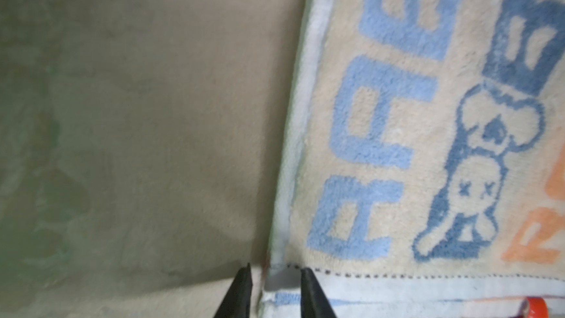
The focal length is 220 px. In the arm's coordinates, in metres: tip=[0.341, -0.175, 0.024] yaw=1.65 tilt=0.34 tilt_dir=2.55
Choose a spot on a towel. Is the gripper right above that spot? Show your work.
Towel: pixel (438, 199)
Spot straight below the gripper: (272, 274)
Offset right in the image: about 0.082 m
Offset up in the image: about 0.029 m
Image right, in the arm's axes = (cos(yaw), sin(yaw)) = (cos(1.65), sin(1.65)) = (-0.079, 0.997)
Image up, in the arm's axes = (-sin(yaw), cos(yaw)) = (-0.997, -0.079)
Move = offset right * image right + offset up * image up = 0.082 * (-0.079, 0.997) + 0.029 * (-0.997, -0.079) = (-0.035, 0.079) m
Goal = tip + move = (0.341, -0.175) + (-0.035, 0.079) = (0.306, -0.096) m
Distance to move = sqrt((-0.035)^2 + 0.079^2) = 0.086 m
Lined up (within 0.02 m)? 0.086 >= 0.02, so no
